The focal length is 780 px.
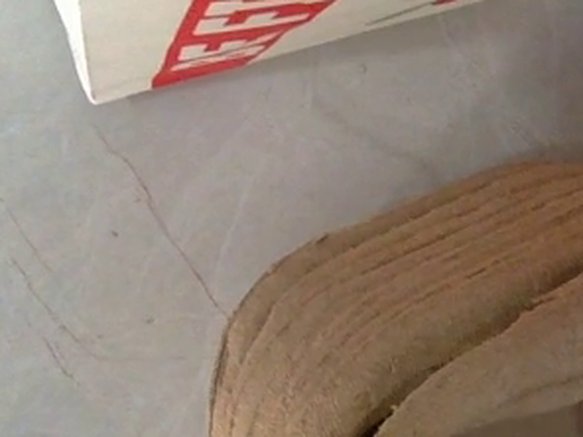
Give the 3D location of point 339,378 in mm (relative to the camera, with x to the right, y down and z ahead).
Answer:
(6, 19, 91)

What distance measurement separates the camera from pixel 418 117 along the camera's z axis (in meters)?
0.189

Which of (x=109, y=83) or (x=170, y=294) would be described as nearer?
(x=109, y=83)

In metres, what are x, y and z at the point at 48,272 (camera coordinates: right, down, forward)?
(-0.053, 0.012, 0.172)

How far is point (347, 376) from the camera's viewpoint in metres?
0.090

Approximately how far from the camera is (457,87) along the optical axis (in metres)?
0.190

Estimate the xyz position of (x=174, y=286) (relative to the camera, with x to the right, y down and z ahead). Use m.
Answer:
(-0.027, 0.016, 0.179)

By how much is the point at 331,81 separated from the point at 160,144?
42mm

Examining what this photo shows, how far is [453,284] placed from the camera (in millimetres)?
99

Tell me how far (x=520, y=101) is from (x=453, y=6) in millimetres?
29

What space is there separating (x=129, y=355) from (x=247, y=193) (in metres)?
0.046

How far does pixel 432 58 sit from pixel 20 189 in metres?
0.098

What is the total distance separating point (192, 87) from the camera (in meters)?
0.176

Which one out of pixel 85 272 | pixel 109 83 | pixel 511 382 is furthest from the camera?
pixel 85 272

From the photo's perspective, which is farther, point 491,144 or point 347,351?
point 491,144

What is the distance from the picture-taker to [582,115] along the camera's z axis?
19.9 cm

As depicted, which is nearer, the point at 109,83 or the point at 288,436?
the point at 288,436

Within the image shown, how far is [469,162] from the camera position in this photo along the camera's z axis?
7.59 inches

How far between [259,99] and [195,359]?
0.202 feet

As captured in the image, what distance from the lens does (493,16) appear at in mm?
191

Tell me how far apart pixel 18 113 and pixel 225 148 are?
0.044 meters

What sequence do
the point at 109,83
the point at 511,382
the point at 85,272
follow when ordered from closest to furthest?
the point at 511,382, the point at 109,83, the point at 85,272

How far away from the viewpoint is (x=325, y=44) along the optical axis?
18.0cm
